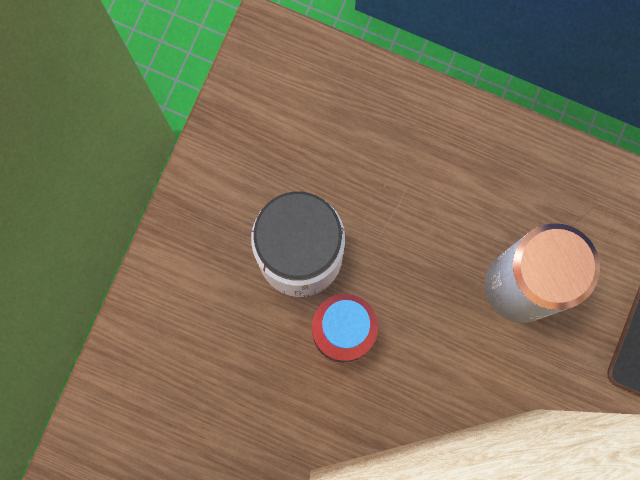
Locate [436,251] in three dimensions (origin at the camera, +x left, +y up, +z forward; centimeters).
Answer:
(-8.4, -0.8, 85.5)

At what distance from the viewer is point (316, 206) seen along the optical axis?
74.6 cm

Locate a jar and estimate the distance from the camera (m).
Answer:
(298, 243), 0.743 m

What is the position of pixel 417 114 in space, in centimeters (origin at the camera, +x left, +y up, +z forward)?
(-7.1, 9.2, 86.9)

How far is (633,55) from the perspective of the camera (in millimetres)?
1489

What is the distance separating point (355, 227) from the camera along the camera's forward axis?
0.858 metres

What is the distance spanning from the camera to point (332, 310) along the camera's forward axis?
2.448ft

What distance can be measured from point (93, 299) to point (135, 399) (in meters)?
0.836

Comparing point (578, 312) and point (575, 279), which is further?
point (578, 312)

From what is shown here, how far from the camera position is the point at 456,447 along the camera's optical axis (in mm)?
680

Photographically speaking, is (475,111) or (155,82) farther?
(155,82)

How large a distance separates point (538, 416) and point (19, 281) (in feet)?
2.263

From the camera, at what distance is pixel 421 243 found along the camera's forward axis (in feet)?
2.809

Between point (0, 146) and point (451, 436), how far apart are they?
1.612 feet

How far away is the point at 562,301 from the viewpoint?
0.716 m

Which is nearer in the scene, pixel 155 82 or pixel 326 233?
pixel 326 233

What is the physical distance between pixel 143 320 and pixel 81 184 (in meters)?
0.533

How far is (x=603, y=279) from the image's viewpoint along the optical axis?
0.853 m

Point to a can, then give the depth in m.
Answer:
[543, 274], 0.718 m
